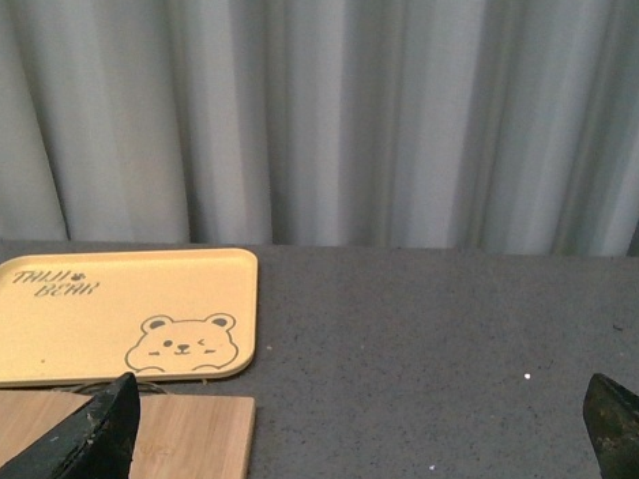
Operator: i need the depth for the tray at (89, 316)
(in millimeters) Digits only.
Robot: 567
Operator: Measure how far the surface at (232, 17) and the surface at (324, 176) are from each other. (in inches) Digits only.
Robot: 8.5
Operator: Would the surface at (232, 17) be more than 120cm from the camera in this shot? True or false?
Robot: False.
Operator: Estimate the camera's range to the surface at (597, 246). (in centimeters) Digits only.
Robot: 71.3
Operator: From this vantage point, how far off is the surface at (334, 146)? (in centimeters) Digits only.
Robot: 66.8
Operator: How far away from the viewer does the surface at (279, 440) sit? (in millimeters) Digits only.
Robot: 422
